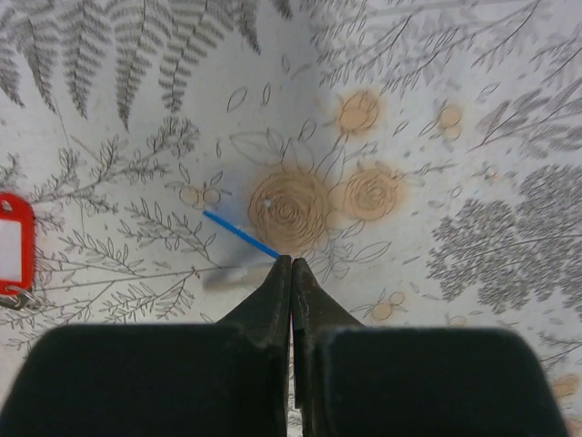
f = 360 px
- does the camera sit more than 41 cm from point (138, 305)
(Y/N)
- N
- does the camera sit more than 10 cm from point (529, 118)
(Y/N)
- Y
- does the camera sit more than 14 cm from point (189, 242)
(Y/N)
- Y
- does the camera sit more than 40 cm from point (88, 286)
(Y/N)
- N
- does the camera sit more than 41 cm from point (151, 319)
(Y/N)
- N
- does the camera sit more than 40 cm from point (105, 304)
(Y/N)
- N
